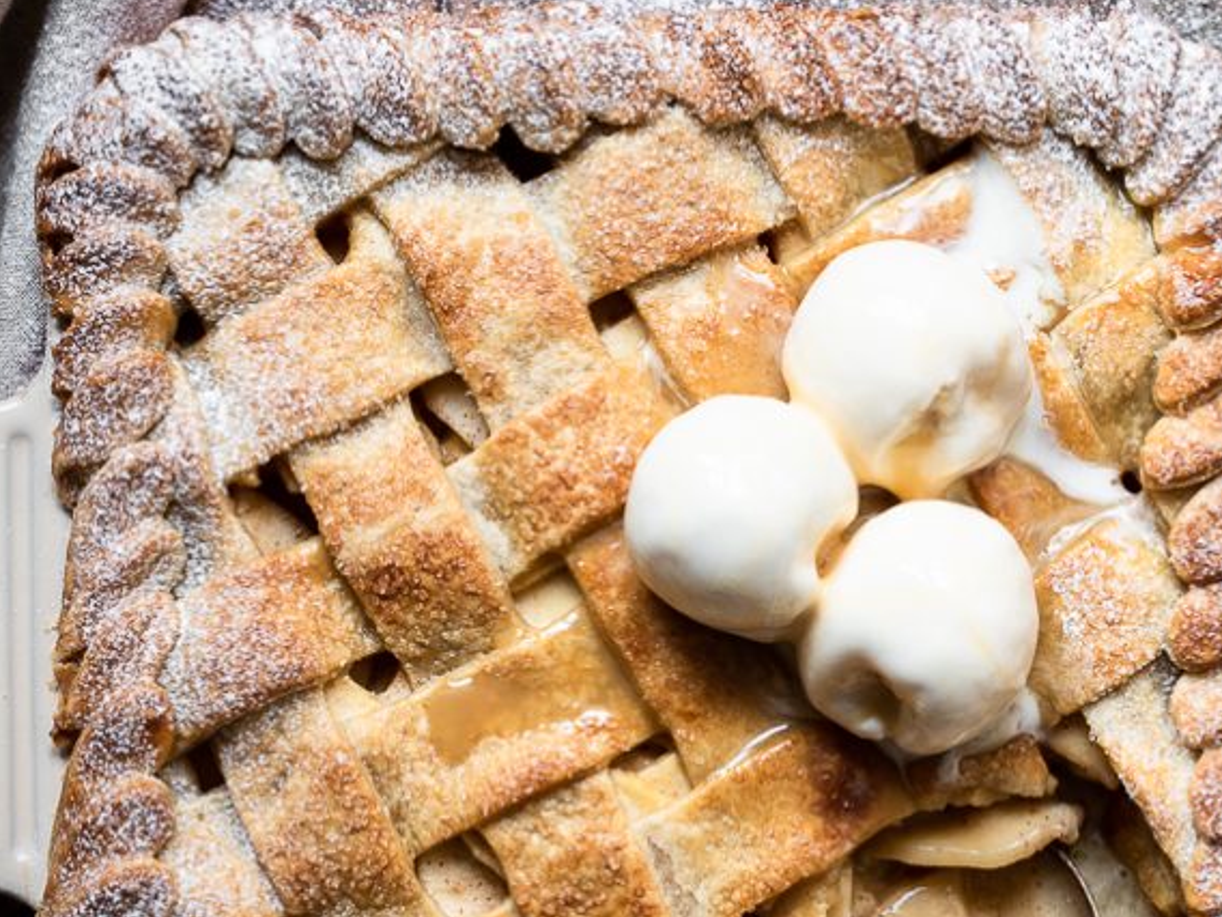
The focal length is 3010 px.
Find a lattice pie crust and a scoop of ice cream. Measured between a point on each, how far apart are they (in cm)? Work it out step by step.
Lattice pie crust: at (549, 750), depth ≈ 60.8 cm
Scoop of ice cream: at (921, 629), depth ≈ 58.1 cm
Difference in the image plane ≈ 7.7 cm
Depth difference = 60.8 - 58.1 = 2.7 cm
Straight-line distance = √(difference in the image plane² + depth difference²) = √(7.7² + 2.7²) = 8.2 cm
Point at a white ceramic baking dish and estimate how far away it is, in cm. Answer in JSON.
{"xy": [29, 573], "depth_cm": 62.4}
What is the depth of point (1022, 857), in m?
0.626
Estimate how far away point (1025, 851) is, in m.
0.620
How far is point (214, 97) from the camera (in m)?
0.609
